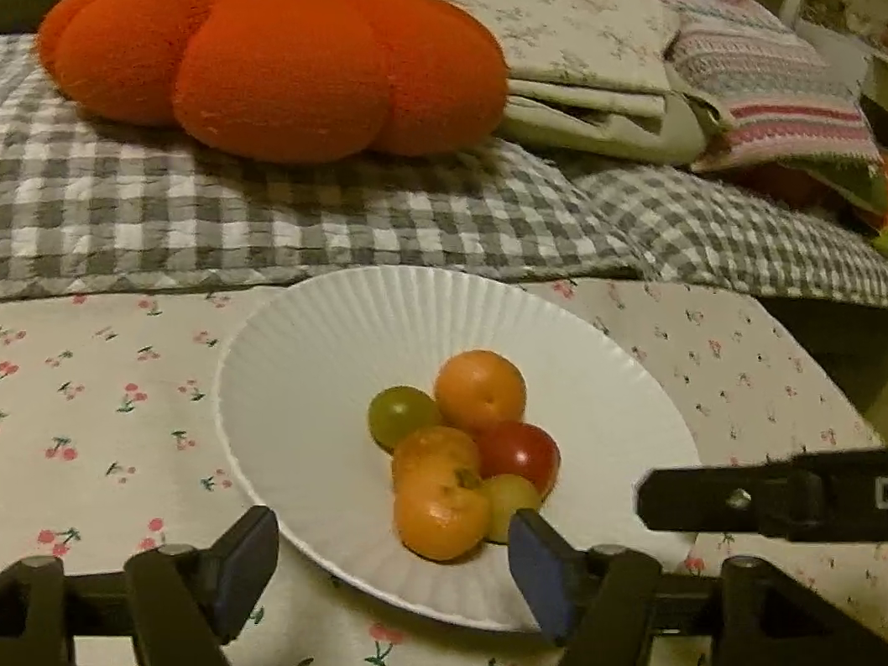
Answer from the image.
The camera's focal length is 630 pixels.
> Scanning the photo from its right edge to its left, does the centre come before or after the big orange pumpkin cushion located at [277, 60]?
Before
> If this photo were rotated 180 degrees, would the big orange pumpkin cushion located at [277, 60] end up right of centre?
Yes
